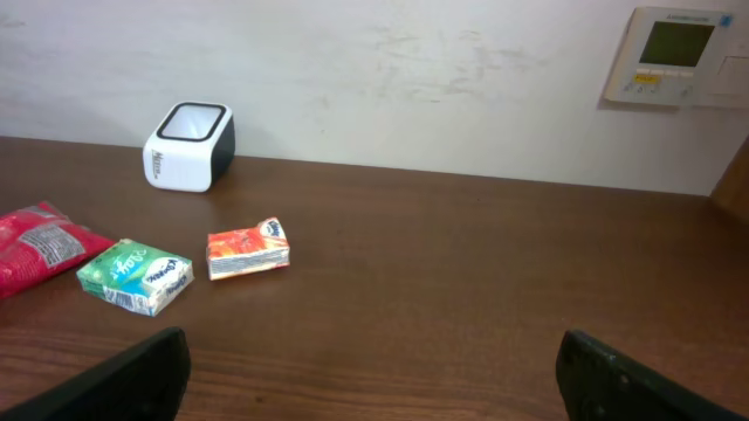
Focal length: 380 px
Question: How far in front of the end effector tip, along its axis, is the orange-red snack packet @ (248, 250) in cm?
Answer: 23.6cm

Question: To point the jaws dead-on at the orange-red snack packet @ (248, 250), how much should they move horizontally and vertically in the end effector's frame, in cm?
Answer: left by 11.7cm, down by 11.3cm

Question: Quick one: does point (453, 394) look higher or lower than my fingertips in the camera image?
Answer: lower

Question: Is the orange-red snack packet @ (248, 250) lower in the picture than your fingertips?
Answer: no

